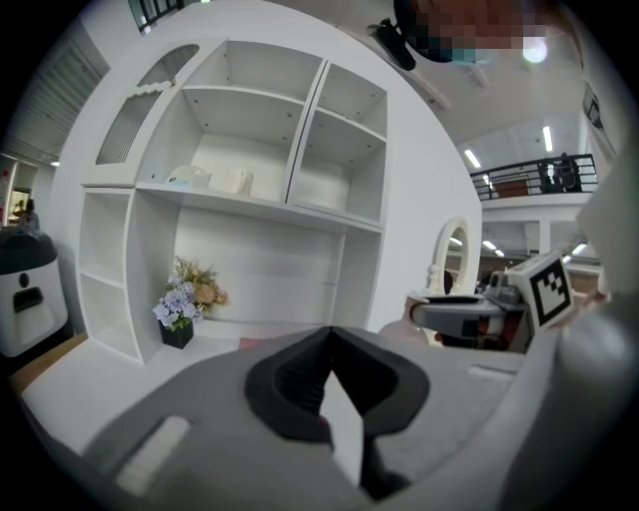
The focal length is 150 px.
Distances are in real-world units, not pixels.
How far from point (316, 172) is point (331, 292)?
535 mm

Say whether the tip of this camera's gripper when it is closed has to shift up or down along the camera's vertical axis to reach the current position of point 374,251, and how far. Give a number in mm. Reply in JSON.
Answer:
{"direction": "up", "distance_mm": 62}

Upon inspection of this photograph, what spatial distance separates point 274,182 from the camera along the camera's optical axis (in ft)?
1.779

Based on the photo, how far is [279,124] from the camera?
405 mm

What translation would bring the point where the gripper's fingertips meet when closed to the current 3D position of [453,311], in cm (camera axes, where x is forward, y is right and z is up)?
(1.8, 13.4, -1.0)

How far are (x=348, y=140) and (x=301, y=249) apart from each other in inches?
17.61

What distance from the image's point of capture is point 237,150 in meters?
0.474

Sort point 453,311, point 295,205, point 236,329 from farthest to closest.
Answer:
point 236,329 > point 295,205 > point 453,311

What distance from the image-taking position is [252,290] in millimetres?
552

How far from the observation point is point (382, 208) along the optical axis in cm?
43.3

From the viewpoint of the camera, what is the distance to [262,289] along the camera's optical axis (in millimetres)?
565

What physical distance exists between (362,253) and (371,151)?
0.385 m

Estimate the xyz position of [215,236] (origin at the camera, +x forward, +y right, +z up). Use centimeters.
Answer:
(49.0, -40.1, 6.6)

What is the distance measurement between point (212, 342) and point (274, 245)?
45.7 cm

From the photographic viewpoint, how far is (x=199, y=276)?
17.54 inches

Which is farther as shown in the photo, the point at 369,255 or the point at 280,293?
the point at 280,293

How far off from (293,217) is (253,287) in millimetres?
331

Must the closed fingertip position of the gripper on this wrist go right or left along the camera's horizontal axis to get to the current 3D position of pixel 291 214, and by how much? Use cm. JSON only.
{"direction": "left", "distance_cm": 9.2}

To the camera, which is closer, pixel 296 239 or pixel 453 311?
pixel 453 311

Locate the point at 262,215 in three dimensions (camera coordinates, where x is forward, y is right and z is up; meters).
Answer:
(0.455, -0.195, 0.124)

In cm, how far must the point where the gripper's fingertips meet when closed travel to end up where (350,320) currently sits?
47.5

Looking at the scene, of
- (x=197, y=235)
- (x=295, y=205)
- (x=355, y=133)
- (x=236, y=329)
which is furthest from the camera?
(x=236, y=329)

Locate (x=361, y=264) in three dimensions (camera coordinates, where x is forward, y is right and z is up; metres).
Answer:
(0.519, 0.137, -0.040)

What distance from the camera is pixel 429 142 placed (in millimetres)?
878

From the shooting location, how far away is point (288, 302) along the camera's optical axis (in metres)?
0.605

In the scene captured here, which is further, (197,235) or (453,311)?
(197,235)

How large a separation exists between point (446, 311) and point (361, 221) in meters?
0.320
